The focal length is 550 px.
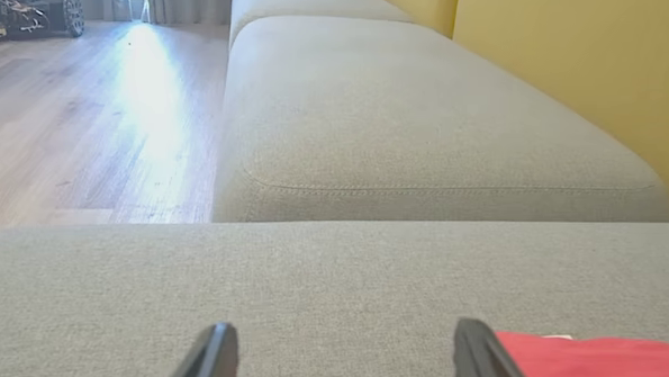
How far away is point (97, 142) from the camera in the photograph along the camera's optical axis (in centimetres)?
166.5

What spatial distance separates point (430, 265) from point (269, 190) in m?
0.278

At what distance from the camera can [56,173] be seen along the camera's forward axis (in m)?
1.434

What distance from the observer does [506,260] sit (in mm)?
389

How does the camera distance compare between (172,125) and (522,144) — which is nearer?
(522,144)

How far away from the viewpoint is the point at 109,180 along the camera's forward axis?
1.415 metres

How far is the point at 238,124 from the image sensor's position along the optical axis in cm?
77.6

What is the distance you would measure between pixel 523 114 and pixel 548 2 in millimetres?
419

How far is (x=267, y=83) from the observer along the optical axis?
913 millimetres

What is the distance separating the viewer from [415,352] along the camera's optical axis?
28.3 cm

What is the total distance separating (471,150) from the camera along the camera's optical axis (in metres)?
0.677

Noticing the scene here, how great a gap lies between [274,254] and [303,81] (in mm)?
557

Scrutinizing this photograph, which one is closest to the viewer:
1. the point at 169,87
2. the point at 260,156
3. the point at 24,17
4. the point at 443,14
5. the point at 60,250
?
the point at 60,250

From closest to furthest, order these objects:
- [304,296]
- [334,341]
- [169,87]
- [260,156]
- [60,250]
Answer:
[334,341] < [304,296] < [60,250] < [260,156] < [169,87]

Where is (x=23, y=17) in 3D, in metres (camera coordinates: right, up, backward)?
(-1.571, 0.853, -2.941)

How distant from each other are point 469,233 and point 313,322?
0.181 meters

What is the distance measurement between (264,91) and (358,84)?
0.142m

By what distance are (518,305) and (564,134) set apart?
49.0cm

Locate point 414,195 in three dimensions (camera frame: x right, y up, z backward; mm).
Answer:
(89, -8, -623)

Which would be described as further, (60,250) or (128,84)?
(128,84)

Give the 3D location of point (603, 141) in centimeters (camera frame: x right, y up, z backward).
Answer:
(36.7, 6.4, -76.3)

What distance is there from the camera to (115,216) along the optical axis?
1246 mm

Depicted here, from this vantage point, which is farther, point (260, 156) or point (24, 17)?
point (24, 17)
